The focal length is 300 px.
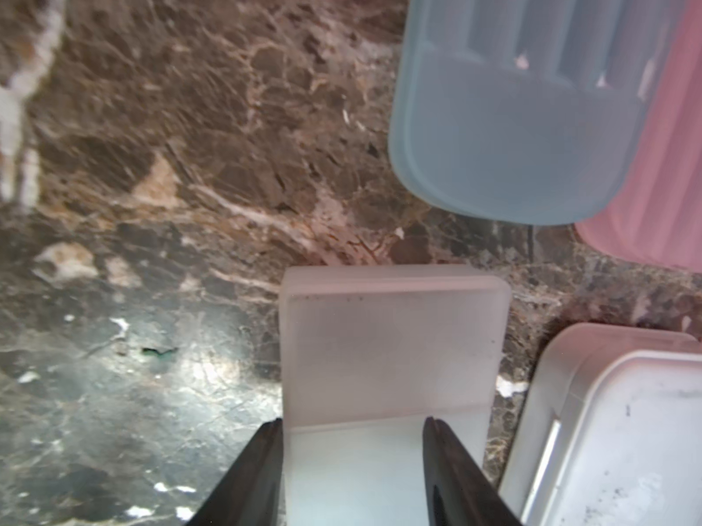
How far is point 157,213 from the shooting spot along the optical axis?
0.093 meters

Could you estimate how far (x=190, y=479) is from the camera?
11.4 cm

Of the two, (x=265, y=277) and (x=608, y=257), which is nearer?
(x=265, y=277)

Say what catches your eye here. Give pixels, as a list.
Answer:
- frosted clear pencil case (393,346)

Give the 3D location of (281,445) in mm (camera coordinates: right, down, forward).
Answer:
(-21, 51, 87)

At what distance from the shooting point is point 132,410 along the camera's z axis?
10.4 cm

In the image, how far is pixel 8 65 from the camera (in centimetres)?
7.9

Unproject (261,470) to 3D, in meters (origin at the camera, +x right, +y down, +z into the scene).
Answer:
(-0.022, 0.047, 0.070)

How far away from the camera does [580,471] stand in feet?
0.369

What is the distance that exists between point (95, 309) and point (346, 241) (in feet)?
0.279

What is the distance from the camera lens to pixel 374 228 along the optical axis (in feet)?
0.347

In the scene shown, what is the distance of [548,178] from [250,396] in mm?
125

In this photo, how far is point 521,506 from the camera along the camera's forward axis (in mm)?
130

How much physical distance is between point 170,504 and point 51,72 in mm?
143

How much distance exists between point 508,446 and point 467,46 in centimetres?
15.8

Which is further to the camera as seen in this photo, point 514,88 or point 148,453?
point 148,453

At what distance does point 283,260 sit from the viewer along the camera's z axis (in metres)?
0.103
